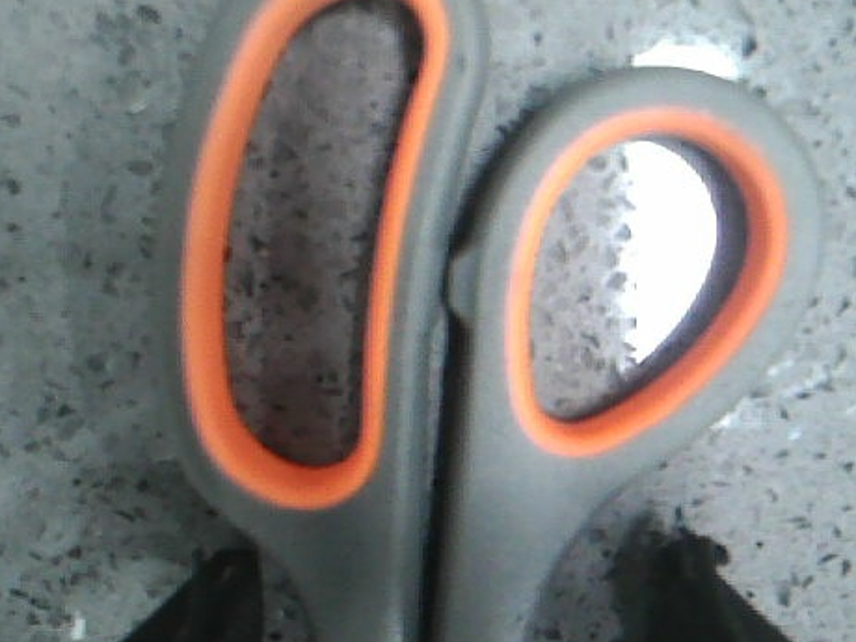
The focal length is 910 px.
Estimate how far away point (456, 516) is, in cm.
11.6
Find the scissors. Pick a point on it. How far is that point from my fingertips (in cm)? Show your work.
Where the fingertips would meet: at (457, 620), depth ≈ 11.6 cm
Scissors: at (419, 577), depth ≈ 11.9 cm
Forward = object depth - fingertip depth = 11.9 - 11.6 = 0.3 cm
Right of the fingertips ≈ -0.5 cm
Down from the fingertips ≈ -0.5 cm
Straight-line distance = √(forward² + right² + down²) = √(0.3² + (-0.5)² + (-0.5)²) = 0.8 cm
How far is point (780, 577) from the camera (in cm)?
12.6
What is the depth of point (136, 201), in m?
0.118
